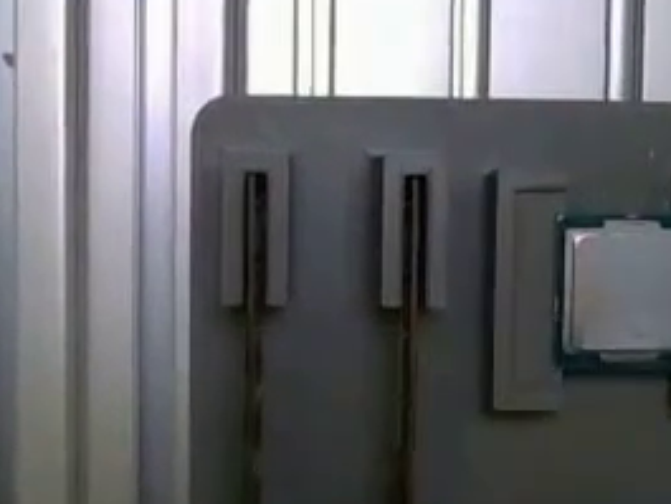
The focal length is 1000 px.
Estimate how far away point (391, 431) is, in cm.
24.7
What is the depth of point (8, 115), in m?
0.252
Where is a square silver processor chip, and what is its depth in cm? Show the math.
Pixel: (631, 272)
Edges: (630, 219), (630, 360)
Apparent span = 360 - 219 = 141 px
Physical span: about 3.4 cm
Depth = focal length * physical span / apparent span = 1000 * 3.4 / 141 = 24.1 cm
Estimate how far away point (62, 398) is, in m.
0.255
